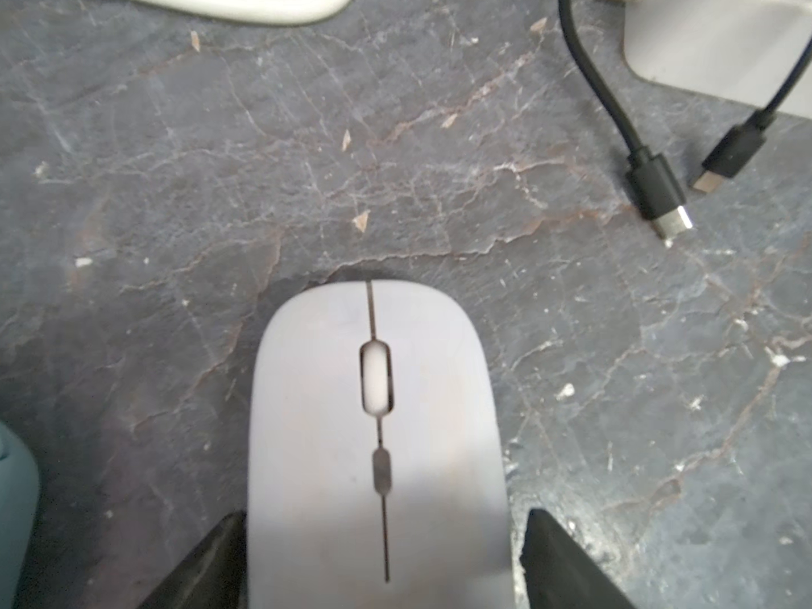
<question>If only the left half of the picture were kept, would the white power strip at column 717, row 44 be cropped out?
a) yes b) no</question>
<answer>a</answer>
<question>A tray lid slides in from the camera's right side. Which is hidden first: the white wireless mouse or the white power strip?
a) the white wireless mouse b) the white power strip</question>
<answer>b</answer>
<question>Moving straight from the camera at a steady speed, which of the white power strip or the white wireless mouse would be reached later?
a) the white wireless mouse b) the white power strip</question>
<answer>b</answer>
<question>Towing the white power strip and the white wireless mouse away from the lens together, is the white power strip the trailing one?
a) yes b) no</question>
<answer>b</answer>
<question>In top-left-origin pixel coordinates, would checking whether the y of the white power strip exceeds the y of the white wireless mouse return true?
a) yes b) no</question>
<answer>b</answer>
